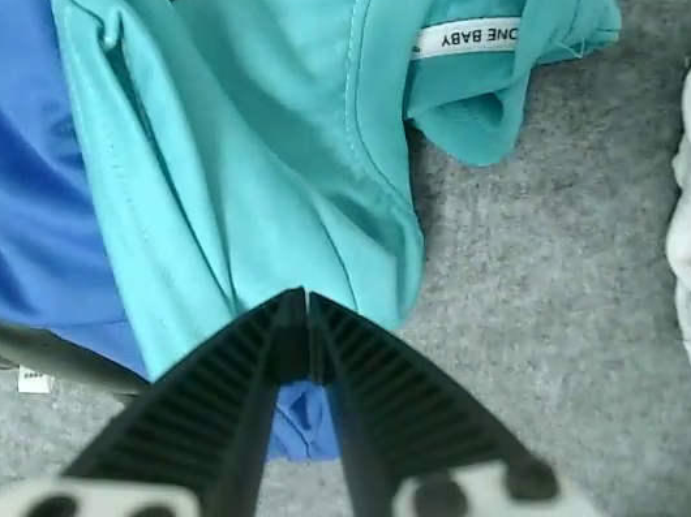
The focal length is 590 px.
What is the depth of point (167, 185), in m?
0.137
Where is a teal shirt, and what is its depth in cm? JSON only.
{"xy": [240, 27], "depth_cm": 14.8}
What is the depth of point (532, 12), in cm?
16.5
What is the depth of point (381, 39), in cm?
16.9
